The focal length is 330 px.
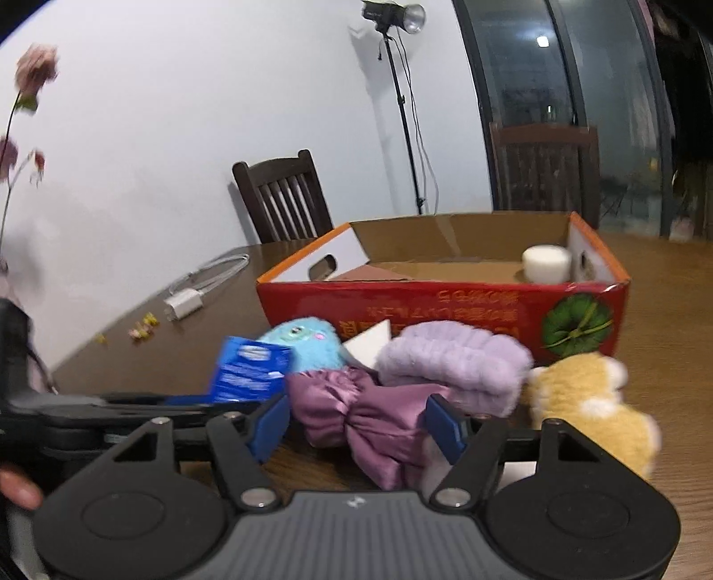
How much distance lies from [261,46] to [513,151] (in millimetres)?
999

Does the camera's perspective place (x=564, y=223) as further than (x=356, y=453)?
Yes

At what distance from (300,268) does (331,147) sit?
1173mm

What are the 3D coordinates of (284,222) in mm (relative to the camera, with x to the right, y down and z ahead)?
(-231, -320, 1003)

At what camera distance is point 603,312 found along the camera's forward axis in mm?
192

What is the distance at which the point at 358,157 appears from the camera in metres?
1.54

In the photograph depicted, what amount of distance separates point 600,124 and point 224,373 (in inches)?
84.25

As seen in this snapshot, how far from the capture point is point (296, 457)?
0.21m

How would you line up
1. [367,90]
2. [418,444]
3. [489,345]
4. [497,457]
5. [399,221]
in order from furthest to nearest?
[367,90] → [399,221] → [489,345] → [418,444] → [497,457]

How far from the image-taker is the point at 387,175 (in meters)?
1.83

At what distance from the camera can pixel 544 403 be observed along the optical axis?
0.15m

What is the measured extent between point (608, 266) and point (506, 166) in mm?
1029

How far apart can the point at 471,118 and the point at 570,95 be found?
0.65m

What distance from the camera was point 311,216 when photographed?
1151 mm

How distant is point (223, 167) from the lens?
32.34 inches

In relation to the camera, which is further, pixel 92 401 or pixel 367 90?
pixel 367 90

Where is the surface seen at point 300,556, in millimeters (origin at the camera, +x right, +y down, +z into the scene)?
(-9, 35, 40)

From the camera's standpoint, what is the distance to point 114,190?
1.782ft

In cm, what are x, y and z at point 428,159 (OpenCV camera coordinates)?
(40.1, -93.3, 169.1)

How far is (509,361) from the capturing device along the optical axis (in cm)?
20.1

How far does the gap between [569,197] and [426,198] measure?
0.92m

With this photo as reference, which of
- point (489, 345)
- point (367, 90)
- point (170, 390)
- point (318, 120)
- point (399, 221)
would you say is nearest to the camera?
point (489, 345)

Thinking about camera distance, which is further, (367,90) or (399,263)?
(367,90)
